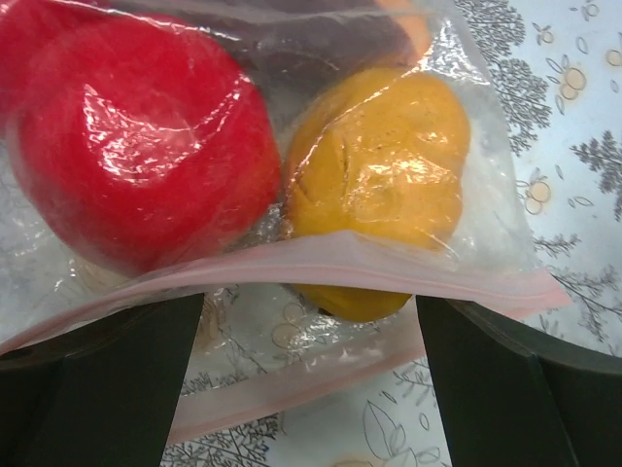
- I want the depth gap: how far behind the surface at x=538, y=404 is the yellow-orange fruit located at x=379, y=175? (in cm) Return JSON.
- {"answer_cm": 6.0}
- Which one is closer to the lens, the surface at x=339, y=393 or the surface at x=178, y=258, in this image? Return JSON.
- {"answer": "surface at x=178, y=258"}
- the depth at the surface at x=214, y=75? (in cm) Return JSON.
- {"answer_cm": 11.3}
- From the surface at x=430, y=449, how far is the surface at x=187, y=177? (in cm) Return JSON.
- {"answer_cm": 15.1}
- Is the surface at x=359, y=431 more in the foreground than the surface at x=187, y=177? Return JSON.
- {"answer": false}
